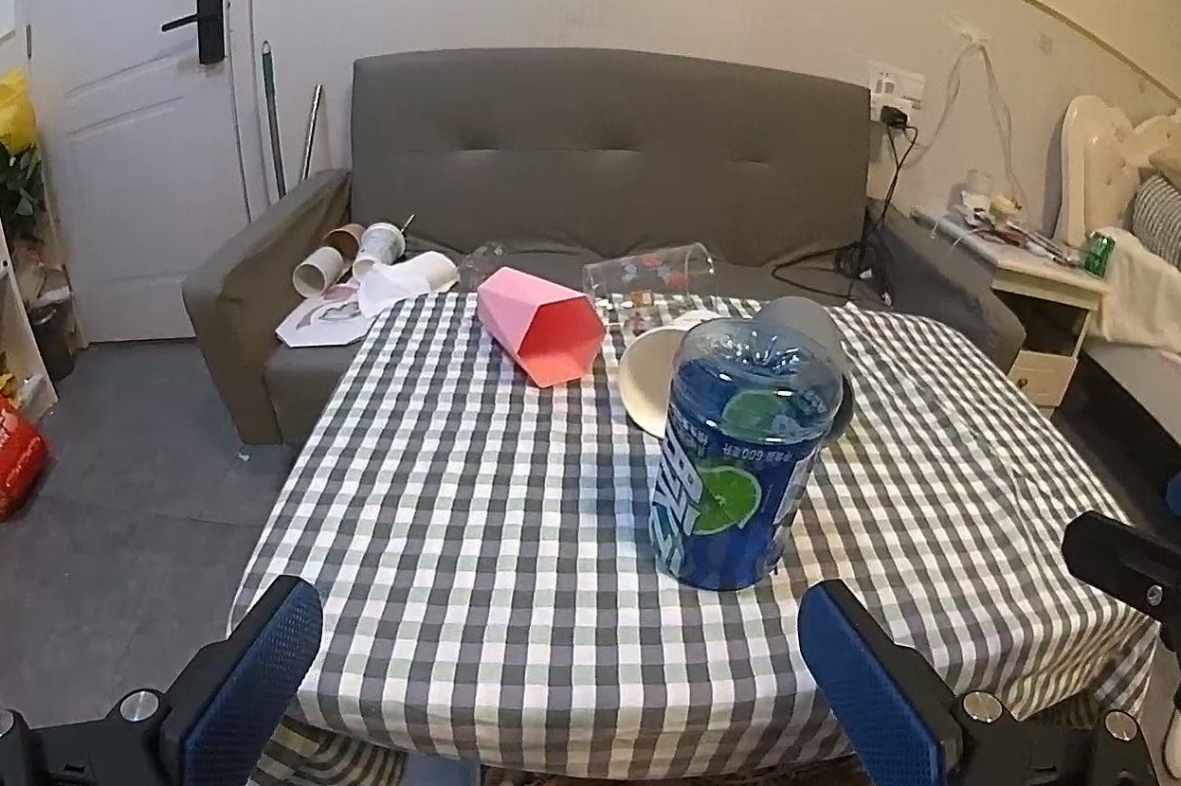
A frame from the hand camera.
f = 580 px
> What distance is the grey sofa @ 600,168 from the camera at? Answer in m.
It's about 1.129 m away.
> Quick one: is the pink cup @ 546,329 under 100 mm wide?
yes
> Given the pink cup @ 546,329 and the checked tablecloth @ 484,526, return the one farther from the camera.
The farther one is the pink cup.
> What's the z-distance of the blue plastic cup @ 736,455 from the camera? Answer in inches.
I'd say 8.3 in.
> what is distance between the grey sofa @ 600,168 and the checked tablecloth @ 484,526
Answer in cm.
Around 102.5 cm, point to point.
